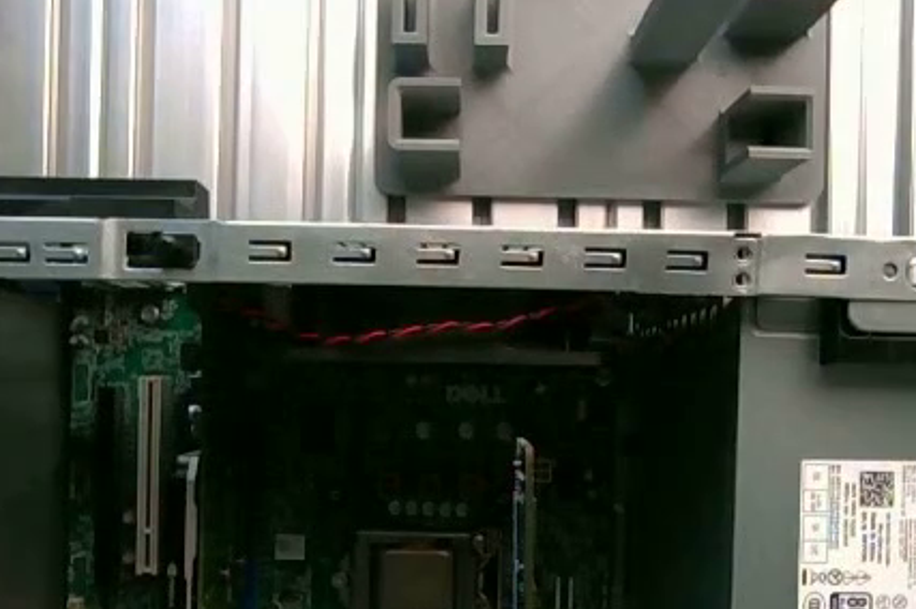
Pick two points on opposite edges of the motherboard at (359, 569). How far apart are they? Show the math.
Real size ≈ 24.2 cm
Edge pixels: (67, 562), (610, 576)
Size in the image = √((610 - 67)² + (576 - 562)²) = 543 px
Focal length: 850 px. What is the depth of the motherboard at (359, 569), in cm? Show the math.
Distance from the camera = focal length · real size / size in the image = 850 · 24.2 / 543 = 37.9 cm
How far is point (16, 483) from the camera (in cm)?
33.8
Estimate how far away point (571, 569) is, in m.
0.382
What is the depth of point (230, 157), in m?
0.391
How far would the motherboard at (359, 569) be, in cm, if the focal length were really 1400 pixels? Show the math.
Distance from the camera = focal length · real size / size in the image = 1400 · 24.2 / 543 = 62.4 cm
